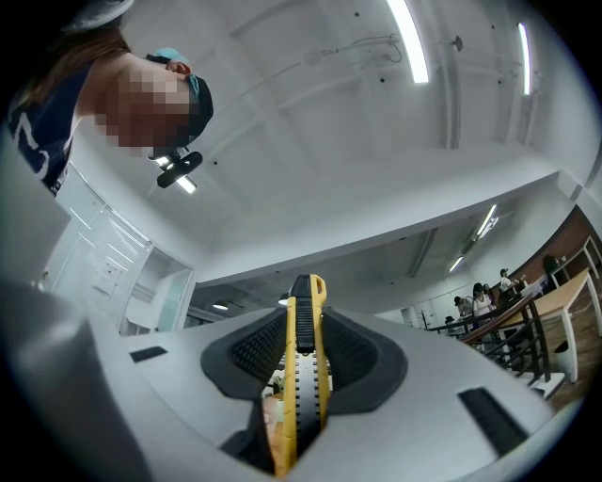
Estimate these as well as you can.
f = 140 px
[request] Tell me the distance from the viewpoint to the spot at (245,235). Reply in plain English.
[reply] Roughly 2.61 m.
[request] Identify whichever of the spot at (372,157) and the spot at (288,281) lies farther from the camera. Reply in plain English.
[reply] Looks like the spot at (288,281).
[request] How far back from the lens is the spot at (300,213)? Reply in plain English.
[reply] 2.23 m, roughly.
[request] Is the separation between the spot at (403,265) and the camera under 9 m? Write 1 for yes and 0 for no.
[reply] 1
